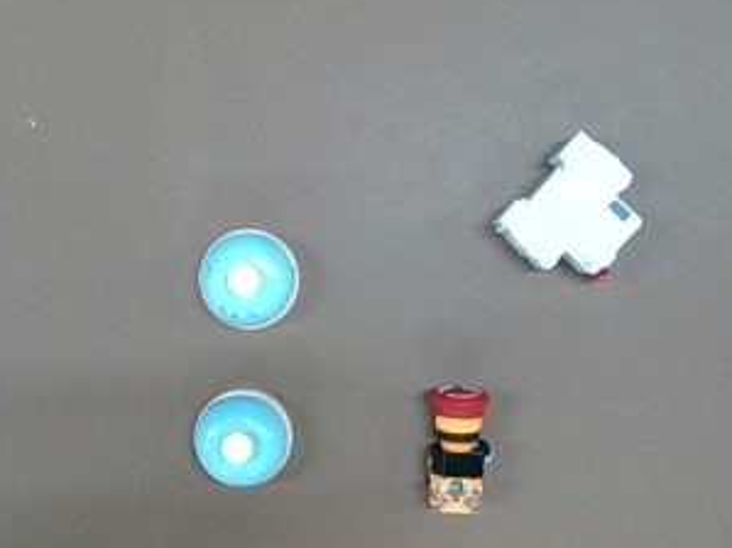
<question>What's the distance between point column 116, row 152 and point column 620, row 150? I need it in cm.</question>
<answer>32.4 centimetres</answer>
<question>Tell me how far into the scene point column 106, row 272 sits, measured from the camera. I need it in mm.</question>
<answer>619 millimetres</answer>
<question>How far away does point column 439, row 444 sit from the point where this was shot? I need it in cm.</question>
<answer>60.2 centimetres</answer>
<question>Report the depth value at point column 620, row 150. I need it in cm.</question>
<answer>61.7 centimetres</answer>
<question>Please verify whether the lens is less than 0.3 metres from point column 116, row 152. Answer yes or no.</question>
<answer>no</answer>
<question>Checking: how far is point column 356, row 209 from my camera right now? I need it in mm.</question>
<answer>618 millimetres</answer>
